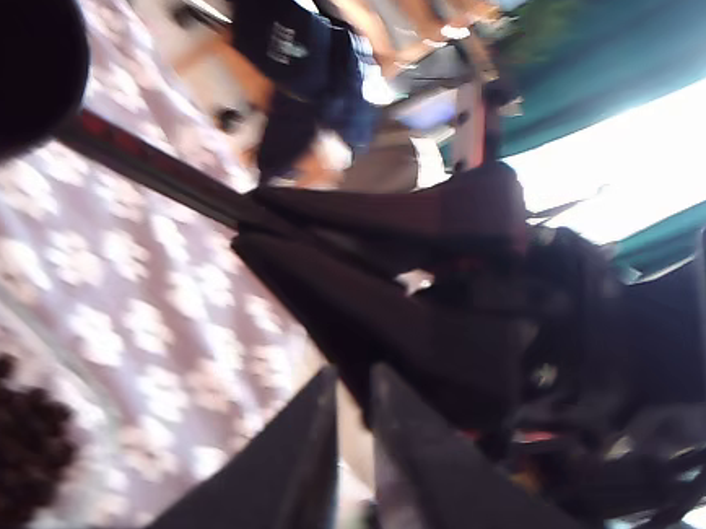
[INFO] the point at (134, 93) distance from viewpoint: 0.508 m
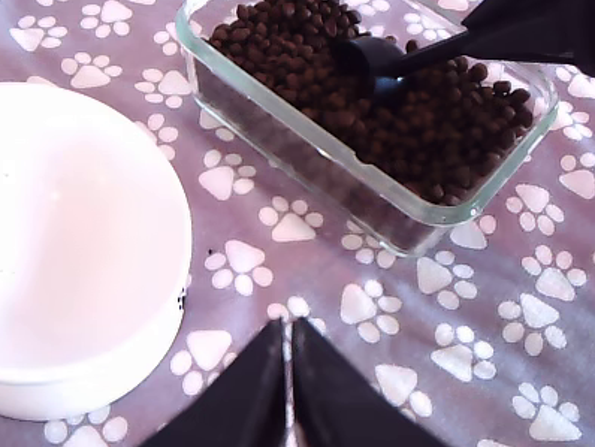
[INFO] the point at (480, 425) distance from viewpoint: 0.322 m
